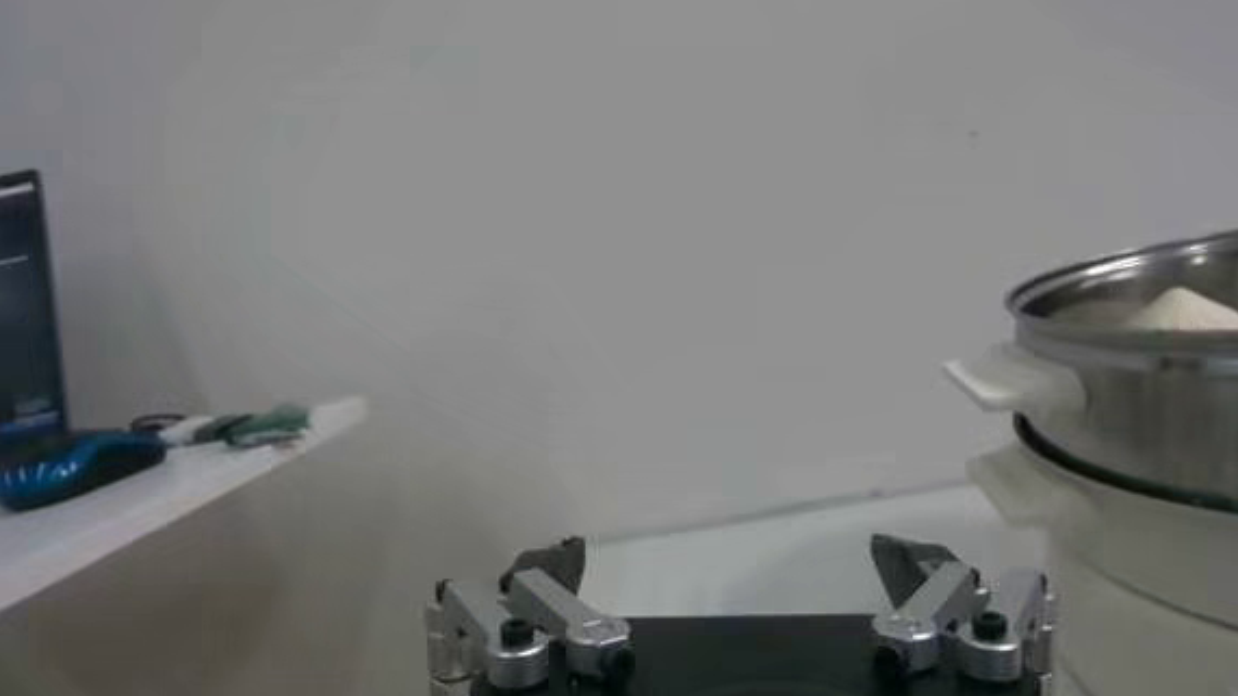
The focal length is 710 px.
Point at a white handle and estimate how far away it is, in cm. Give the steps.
Position in the image: (1007, 378)
Opposite edges: (950, 378), (1078, 378)
Size in pixels = 1078 - 950 = 128 px
Physical size ≈ 6.3 cm
Depth = focal length × physical size / size in pixels = 710 × 6.3 / 128 = 34.9 cm
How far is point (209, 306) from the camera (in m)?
0.695
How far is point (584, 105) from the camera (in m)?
0.632
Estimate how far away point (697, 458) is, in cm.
70.9
